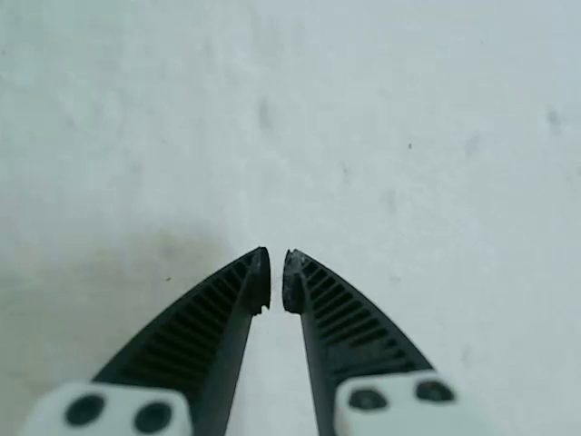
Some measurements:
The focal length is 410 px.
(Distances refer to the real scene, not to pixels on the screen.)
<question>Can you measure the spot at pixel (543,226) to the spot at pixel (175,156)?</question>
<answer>6.8 inches.</answer>
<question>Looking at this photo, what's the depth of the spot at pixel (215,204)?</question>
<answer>5.9 inches.</answer>
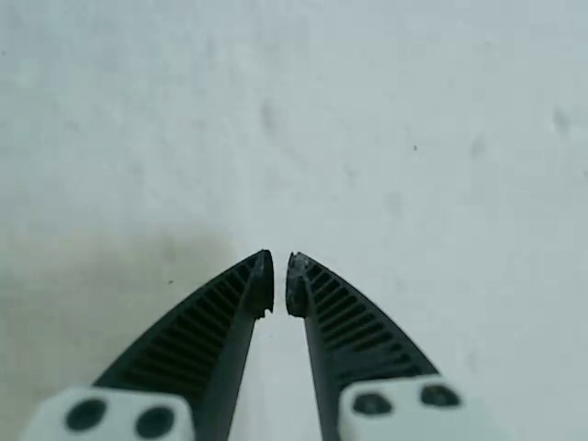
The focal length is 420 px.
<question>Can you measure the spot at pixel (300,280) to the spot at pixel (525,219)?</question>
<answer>5.3 inches.</answer>
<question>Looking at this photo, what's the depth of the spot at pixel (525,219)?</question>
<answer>7.7 inches.</answer>
